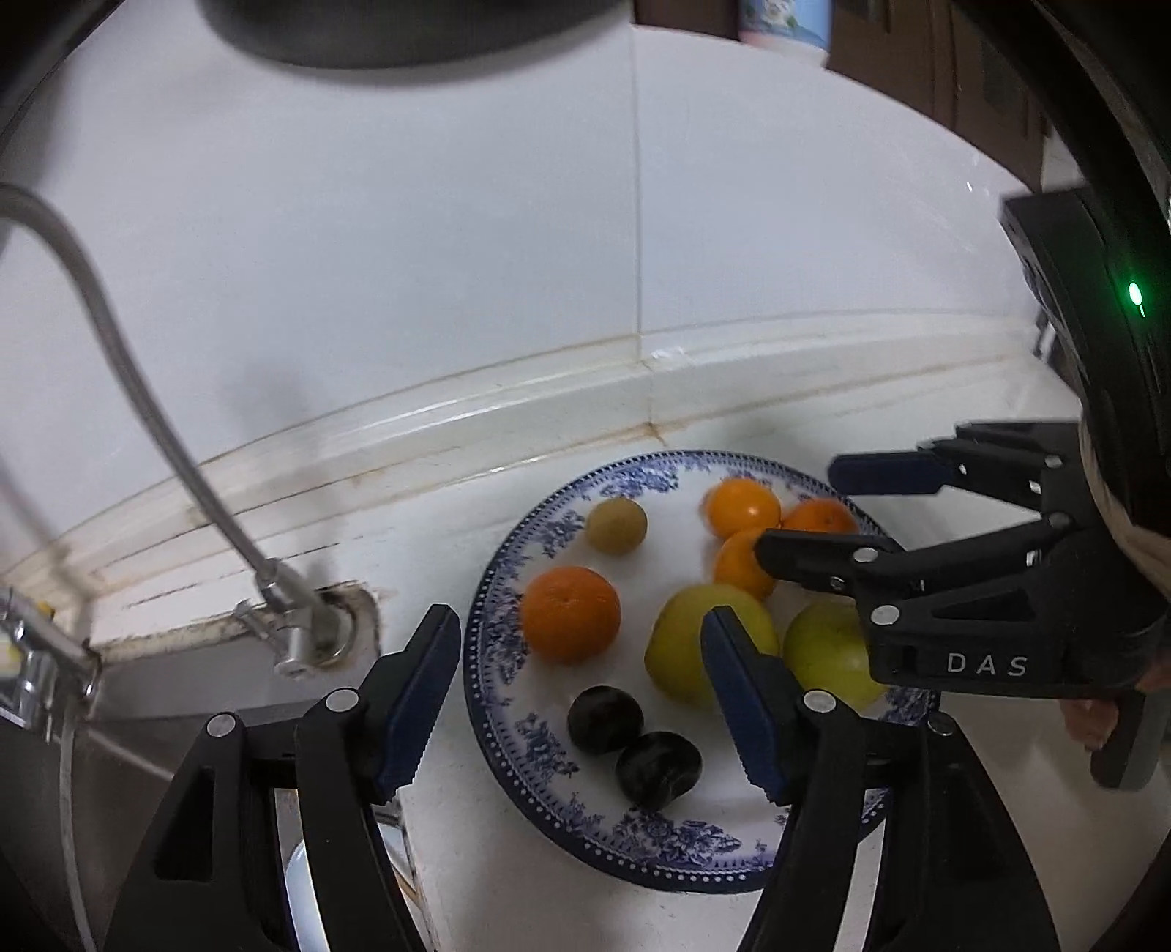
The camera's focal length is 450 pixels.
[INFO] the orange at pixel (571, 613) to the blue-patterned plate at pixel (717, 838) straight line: 10.2 centimeters.
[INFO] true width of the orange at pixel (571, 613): 3.9 centimeters.
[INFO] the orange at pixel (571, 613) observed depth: 16.3 centimeters.
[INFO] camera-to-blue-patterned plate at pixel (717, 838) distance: 12.0 centimeters.
